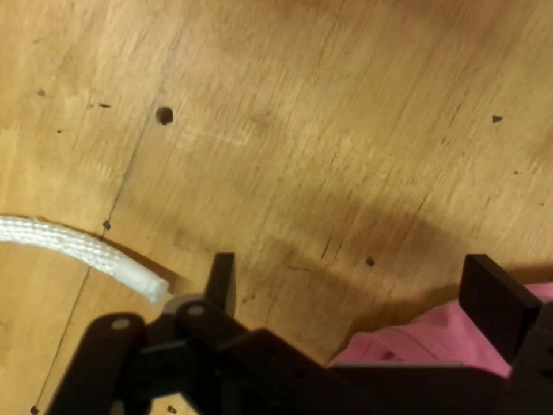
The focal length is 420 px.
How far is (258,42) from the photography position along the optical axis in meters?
0.213

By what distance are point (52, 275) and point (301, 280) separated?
14.4 cm

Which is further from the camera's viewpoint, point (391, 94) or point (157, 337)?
point (391, 94)

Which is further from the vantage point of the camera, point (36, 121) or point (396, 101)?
point (36, 121)

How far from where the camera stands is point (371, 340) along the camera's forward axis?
0.696 ft

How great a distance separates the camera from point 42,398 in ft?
0.831

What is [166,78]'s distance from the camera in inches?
8.69

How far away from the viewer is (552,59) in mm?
201

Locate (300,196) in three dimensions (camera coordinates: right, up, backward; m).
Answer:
(0.013, 0.006, -0.221)

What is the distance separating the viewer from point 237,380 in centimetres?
9.1

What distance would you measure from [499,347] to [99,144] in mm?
207

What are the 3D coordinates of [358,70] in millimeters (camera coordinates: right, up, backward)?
(40, 68, -211)

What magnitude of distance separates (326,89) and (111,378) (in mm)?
169

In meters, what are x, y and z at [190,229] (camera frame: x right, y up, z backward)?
(-0.047, -0.012, -0.230)

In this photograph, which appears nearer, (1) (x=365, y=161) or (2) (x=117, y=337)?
(2) (x=117, y=337)

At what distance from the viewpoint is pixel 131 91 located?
22.3 centimetres

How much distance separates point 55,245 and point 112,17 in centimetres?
12.4

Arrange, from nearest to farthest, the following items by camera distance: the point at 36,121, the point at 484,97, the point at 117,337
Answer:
the point at 117,337
the point at 484,97
the point at 36,121

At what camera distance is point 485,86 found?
20.6 centimetres

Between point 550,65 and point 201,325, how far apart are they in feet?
0.658

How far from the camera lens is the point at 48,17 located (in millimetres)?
223

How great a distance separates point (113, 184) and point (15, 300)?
0.309 ft

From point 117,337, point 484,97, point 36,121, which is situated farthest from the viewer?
point 36,121
